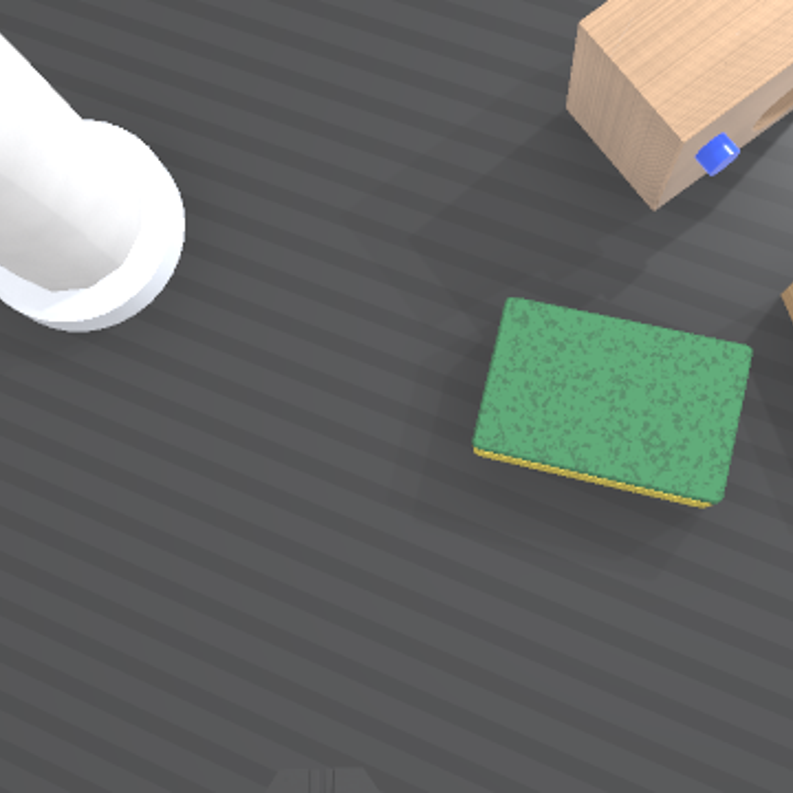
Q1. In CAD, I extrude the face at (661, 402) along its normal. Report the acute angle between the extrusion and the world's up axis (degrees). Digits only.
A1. 0

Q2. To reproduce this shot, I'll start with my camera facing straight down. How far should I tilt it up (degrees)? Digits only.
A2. 11

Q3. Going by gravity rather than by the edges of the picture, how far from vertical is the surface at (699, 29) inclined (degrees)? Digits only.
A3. 90

